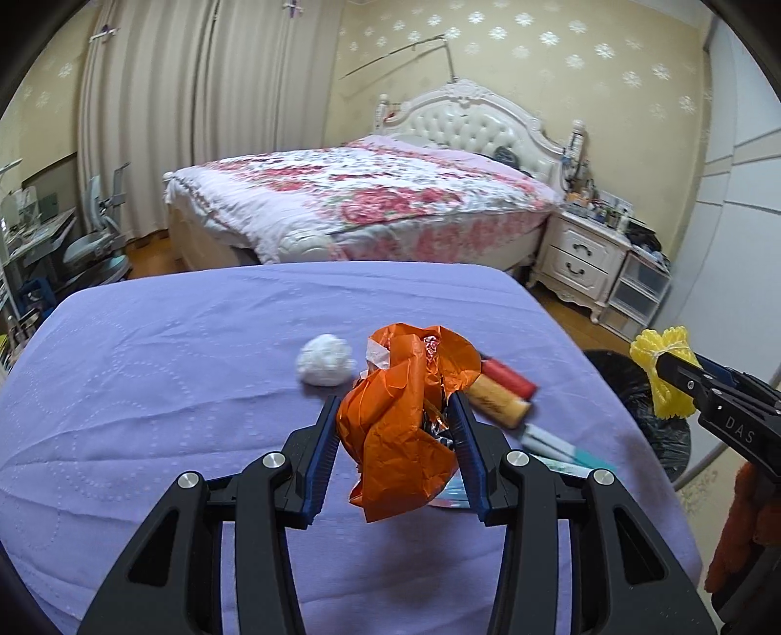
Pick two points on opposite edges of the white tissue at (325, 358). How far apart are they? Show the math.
Physical size ≈ 4.0 cm
Edges: (325, 334), (325, 386)
Apparent size = 386 - 334 = 52 px
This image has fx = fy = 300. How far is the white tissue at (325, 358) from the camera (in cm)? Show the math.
Distance from the camera = focal length × physical size / apparent size = 300 × 4.0 / 52 = 23.1 cm
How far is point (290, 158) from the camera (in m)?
1.303
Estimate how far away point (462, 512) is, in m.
0.160
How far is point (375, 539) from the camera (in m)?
0.142
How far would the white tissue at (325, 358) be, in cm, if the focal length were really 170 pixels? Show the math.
Distance from the camera = focal length × physical size / apparent size = 170 × 4.0 / 52 = 13.1 cm
